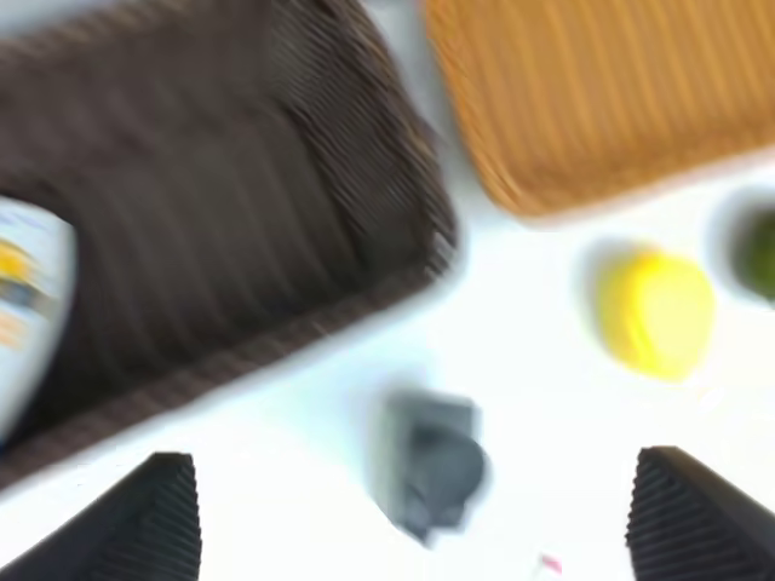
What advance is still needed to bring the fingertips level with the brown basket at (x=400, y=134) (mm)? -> roughly 263 mm
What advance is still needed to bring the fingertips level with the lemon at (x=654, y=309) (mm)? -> roughly 277 mm
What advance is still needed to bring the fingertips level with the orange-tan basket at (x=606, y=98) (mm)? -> roughly 378 mm
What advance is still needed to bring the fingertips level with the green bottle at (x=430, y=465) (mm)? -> roughly 162 mm
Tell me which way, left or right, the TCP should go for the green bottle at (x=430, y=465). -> right
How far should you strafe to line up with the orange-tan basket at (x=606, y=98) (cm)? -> right by 13.3 cm
